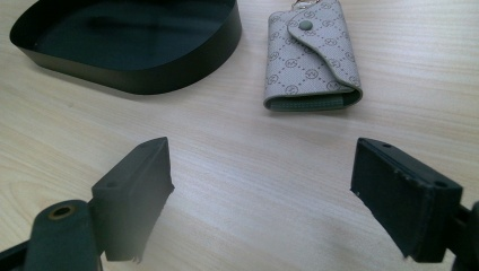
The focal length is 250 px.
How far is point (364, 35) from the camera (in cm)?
21.0
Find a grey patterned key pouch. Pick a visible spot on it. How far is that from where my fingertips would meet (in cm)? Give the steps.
Where the fingertips would meet: pixel (258, 149), depth ≈ 11.2 cm
Grey patterned key pouch: pixel (313, 84), depth ≈ 16.5 cm
Ahead = object depth − fingertip depth = 16.5 − 11.2 = 5.3 cm
Right of the fingertips ≈ 4.1 cm
Down from the fingertips ≈ -4.1 cm
Distance = √(ahead² + right² + down²) = √(5.3² + 4.1² + (-4.1)²) = 7.9 cm
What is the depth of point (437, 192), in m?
0.061
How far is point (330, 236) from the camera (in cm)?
13.0
